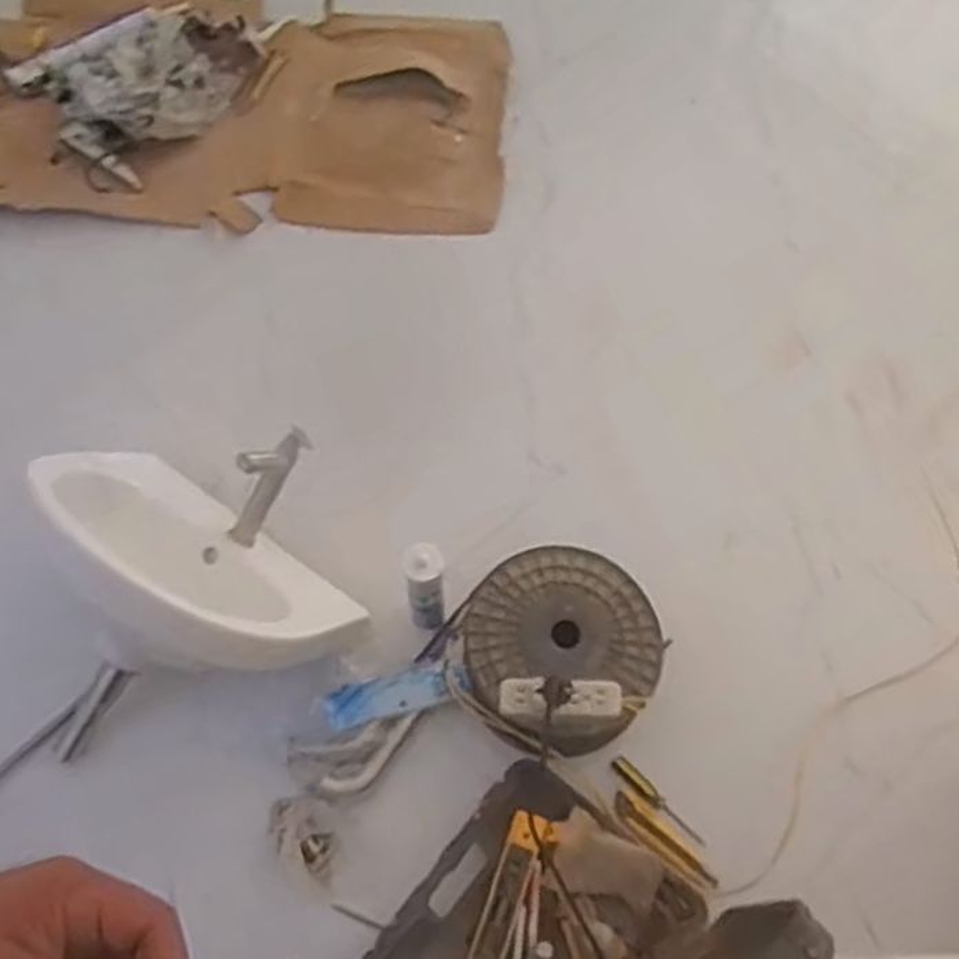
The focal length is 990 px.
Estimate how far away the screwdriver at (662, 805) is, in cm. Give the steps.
Opposite edges: (613, 757), (701, 845)
Real size across the view: about 15.5 cm
Size in pixels = sqrt((701 - 613)^2 + (845 - 757)^2) = 124 px
Depth = focal length * real size / size in pixels = 990 * 15.5 / 124 = 123.8 cm
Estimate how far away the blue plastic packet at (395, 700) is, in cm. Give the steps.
Opposite edges: (324, 715), (466, 675)
Real size across the view: about 18.8 cm
Size in pixels = sqrt((466 - 324)^2 + (715 - 675)^2) = 148 px
Depth = focal length * real size / size in pixels = 990 * 18.8 / 148 = 125.8 cm
